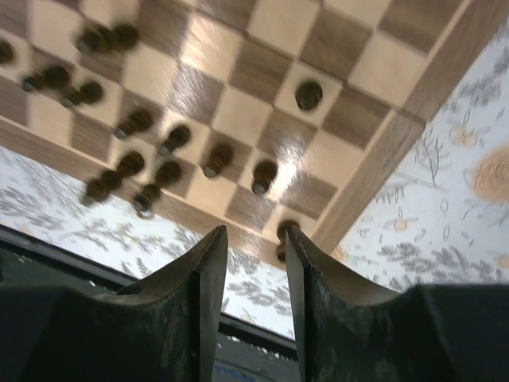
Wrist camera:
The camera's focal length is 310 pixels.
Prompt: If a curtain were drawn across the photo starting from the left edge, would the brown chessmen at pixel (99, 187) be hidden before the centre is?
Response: yes

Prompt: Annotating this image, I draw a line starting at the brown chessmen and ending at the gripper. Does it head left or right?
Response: right

